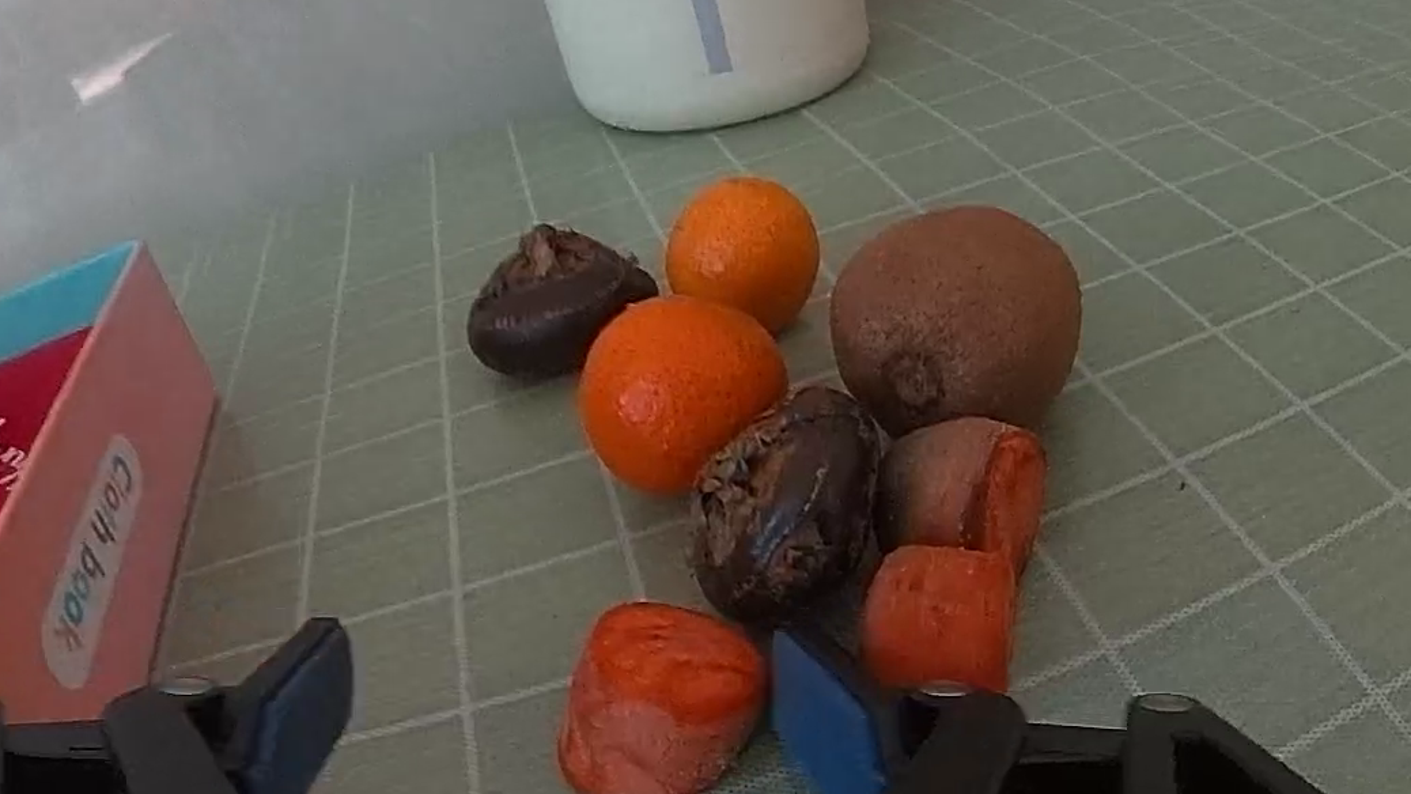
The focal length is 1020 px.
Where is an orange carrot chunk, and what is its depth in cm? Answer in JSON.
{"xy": [664, 692], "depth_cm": 14.6}
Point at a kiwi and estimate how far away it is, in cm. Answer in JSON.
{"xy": [957, 312], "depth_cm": 17.4}
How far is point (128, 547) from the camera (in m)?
0.222
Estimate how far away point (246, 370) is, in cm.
32.2
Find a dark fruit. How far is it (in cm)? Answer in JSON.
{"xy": [543, 306], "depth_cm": 25.1}
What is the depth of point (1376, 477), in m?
0.151
